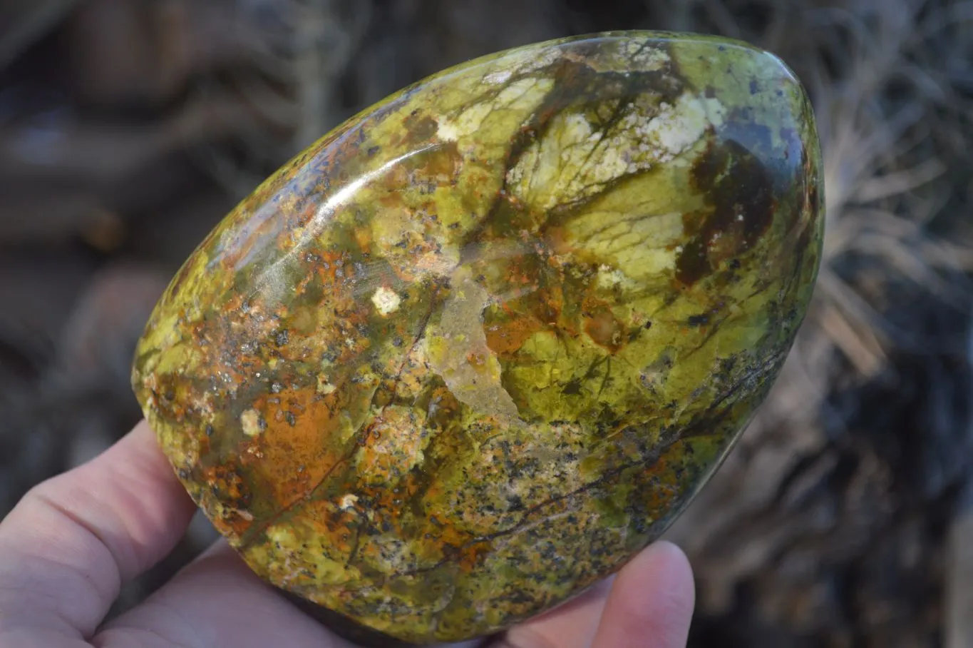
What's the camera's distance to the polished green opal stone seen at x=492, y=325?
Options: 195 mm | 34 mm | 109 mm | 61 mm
195 mm
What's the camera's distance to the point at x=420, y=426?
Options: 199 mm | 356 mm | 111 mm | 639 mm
199 mm
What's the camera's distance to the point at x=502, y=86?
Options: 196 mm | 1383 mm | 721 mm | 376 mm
196 mm
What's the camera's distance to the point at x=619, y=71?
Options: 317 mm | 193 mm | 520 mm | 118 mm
193 mm
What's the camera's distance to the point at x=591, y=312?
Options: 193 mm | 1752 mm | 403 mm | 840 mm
193 mm
